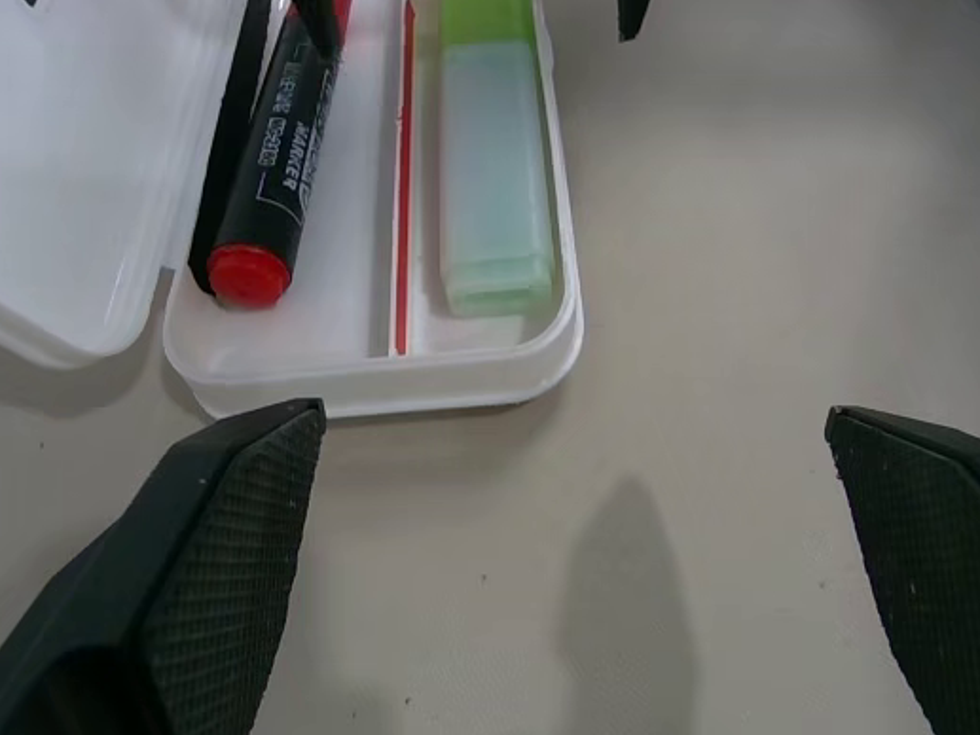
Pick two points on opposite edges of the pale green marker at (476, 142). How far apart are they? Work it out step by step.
Actual size ~ 2.4 cm
Opposite edges: (442, 143), (540, 142)
Apparent size = sqrt((540 - 442)**2 + (143 - 142)**2) = 98 px
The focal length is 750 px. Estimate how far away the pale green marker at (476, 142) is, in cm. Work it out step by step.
Distance from the camera = focal length * actual size / apparent size = 750 * 2.4 / 98 = 18.4 cm
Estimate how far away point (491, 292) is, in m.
0.16
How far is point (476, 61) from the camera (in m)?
0.20
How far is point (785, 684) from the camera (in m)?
0.13
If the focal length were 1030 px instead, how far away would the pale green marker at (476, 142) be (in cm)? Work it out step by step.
Distance from the camera = focal length * actual size / apparent size = 1030 * 2.4 / 98 = 25.2 cm
